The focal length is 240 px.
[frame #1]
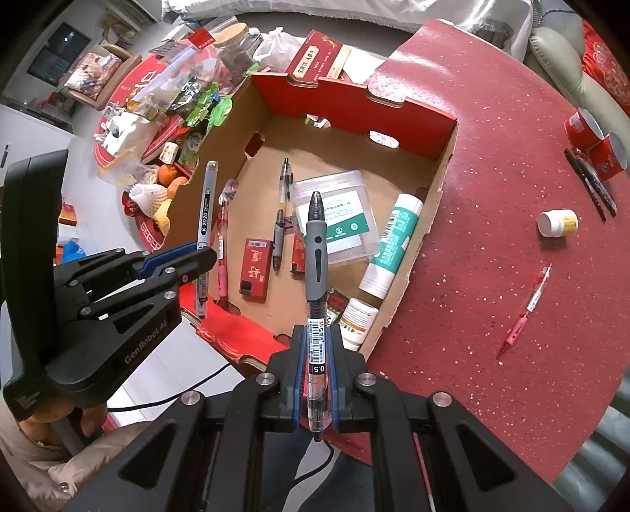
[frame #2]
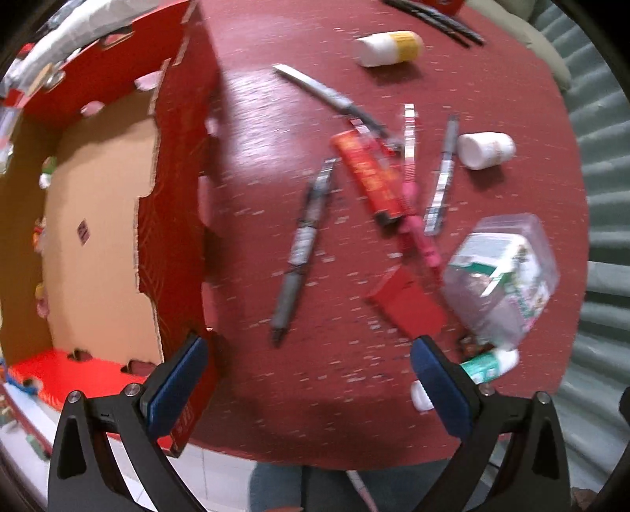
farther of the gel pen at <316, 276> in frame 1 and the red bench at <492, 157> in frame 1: red bench
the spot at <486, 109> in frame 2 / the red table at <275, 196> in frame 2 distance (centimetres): 26
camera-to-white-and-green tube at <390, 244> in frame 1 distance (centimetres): 23
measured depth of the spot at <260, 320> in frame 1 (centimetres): 28
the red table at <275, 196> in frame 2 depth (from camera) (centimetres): 17
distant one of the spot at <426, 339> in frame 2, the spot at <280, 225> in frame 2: spot at <280, 225> in frame 2
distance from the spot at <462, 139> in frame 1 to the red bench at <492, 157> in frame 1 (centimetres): 5
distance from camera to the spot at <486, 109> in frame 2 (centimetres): 18
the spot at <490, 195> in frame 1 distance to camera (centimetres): 23
